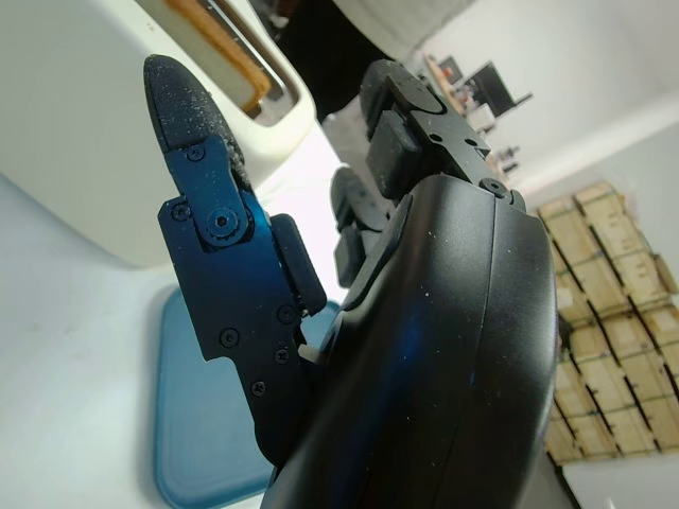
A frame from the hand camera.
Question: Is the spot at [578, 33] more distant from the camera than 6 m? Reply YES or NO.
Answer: NO

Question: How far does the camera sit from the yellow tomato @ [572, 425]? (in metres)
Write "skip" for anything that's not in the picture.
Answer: skip

